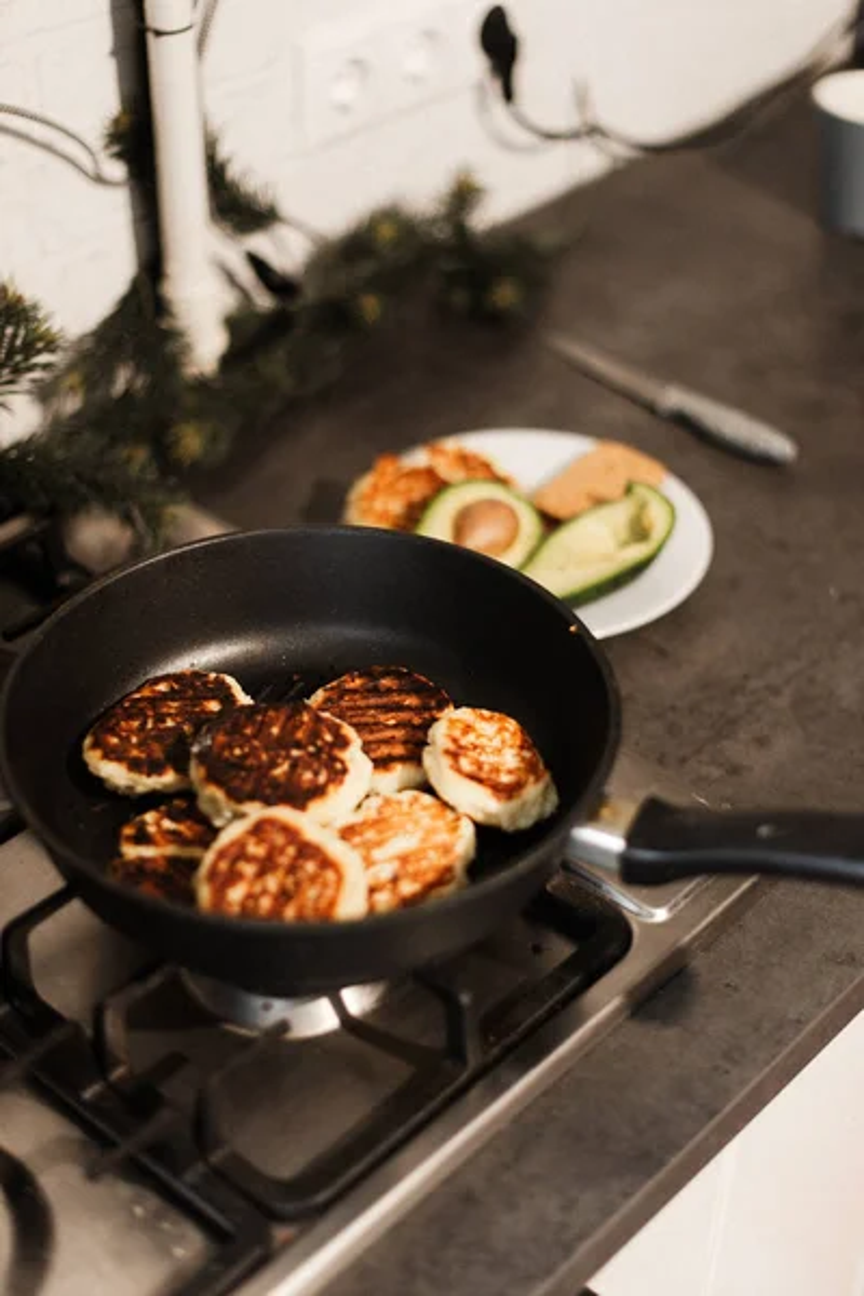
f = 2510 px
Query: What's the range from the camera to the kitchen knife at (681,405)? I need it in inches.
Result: 63.0 inches
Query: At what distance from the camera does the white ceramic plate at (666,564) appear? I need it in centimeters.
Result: 146.2 centimeters
